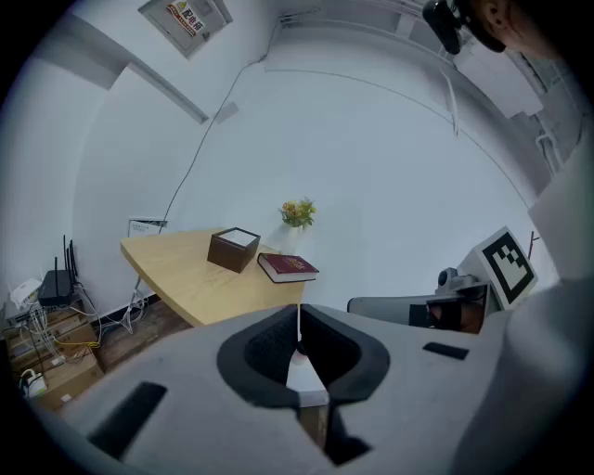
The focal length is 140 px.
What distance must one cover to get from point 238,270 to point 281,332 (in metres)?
0.40

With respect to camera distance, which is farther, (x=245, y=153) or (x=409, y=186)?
(x=245, y=153)

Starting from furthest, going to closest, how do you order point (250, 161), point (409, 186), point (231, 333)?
point (250, 161) > point (409, 186) > point (231, 333)

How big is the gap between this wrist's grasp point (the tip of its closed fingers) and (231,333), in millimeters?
65

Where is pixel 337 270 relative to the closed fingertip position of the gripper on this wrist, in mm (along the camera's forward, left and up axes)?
(613, -204, -128)

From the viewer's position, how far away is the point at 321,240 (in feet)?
2.41

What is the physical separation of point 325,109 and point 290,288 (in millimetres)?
1023

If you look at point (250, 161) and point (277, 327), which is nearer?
point (277, 327)

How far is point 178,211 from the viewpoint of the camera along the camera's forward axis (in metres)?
0.87

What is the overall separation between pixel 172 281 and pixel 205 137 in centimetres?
109.9

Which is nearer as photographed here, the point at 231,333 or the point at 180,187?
the point at 231,333

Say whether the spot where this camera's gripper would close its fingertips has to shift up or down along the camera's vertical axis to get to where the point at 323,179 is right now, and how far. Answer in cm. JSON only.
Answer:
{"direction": "up", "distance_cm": 36.4}

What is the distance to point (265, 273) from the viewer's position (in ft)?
1.67

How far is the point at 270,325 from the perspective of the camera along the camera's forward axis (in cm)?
7.6

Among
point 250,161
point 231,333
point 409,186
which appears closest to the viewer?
point 231,333

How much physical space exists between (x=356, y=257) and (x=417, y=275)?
389mm

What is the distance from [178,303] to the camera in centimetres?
22.4

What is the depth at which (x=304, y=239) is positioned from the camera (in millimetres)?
747

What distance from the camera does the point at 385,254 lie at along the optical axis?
0.68m

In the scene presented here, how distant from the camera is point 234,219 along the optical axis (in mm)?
824

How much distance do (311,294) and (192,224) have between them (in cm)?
92.4

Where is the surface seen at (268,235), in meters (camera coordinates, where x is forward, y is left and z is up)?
(0.802, 0.169, 0.009)

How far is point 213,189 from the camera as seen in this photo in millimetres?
829

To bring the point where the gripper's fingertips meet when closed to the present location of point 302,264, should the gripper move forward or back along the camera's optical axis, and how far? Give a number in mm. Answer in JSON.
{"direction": "forward", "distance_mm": 488}

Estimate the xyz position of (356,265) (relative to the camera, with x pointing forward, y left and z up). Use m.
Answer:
(0.704, -0.314, -0.155)

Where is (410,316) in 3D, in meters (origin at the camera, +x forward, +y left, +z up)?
(0.085, -0.090, -0.064)

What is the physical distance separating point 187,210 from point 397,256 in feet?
4.54
